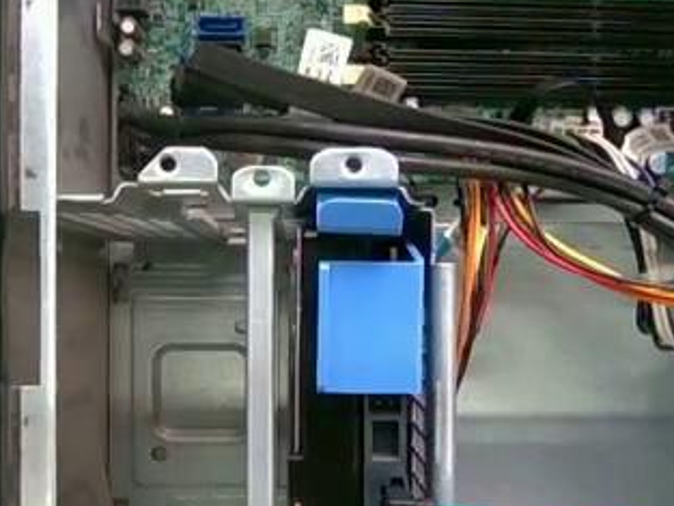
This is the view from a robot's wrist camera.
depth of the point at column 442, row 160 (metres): 0.241
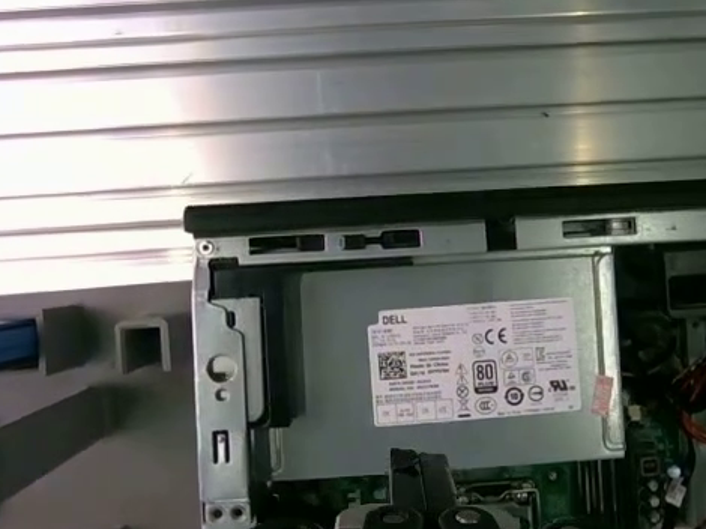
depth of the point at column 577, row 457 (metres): 0.218
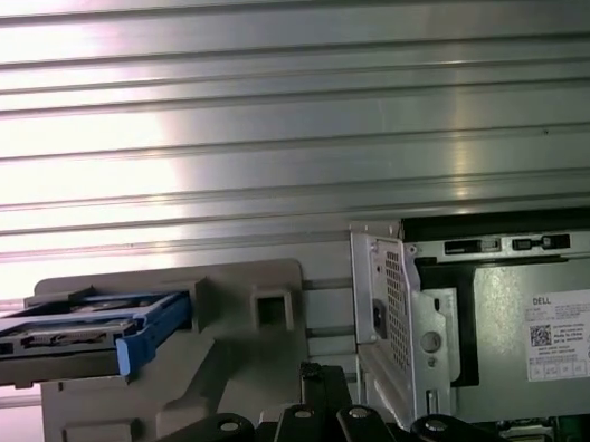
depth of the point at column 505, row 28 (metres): 0.376
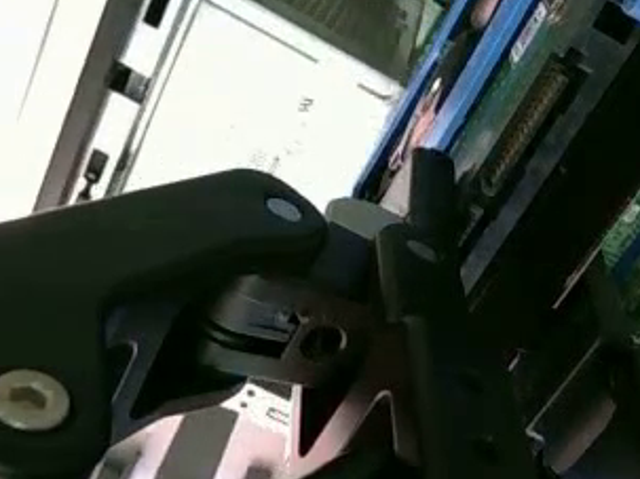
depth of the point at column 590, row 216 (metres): 0.129
